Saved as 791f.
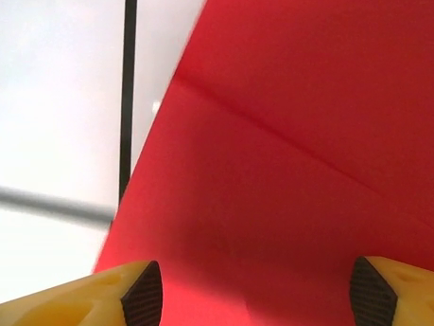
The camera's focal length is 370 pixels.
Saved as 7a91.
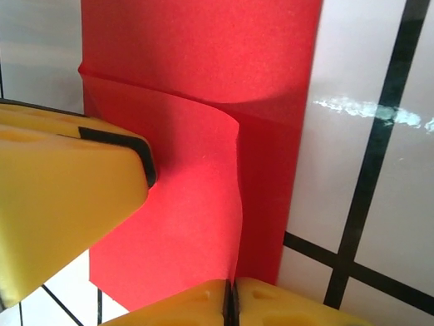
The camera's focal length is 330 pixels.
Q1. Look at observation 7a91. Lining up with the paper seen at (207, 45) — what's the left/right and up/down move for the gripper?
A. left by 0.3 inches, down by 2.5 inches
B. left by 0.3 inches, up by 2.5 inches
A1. B

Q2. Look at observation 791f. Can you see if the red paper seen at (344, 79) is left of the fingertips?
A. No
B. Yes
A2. A

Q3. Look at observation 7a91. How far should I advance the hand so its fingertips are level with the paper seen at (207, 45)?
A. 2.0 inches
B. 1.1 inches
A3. B

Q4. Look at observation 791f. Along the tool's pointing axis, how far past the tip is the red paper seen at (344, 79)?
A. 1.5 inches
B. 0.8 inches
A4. B

